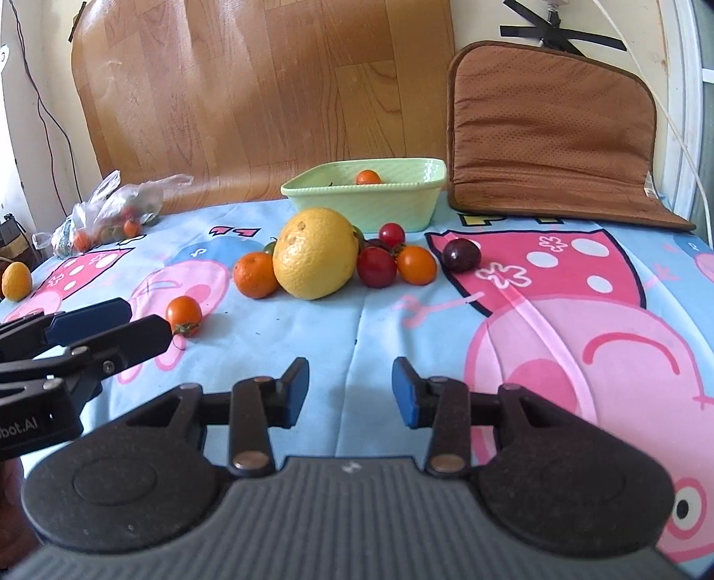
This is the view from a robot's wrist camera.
What's the distance from my viewpoint to the surface at (256, 373)?
~19.0 cm
When you look at this photo, can you tell me which of the two, the surface at (282, 247) or the surface at (503, 105), is positioned farther away from the camera that took it?
the surface at (503, 105)
How far from the camera would you say the surface at (587, 85) is?
~33.3 cm
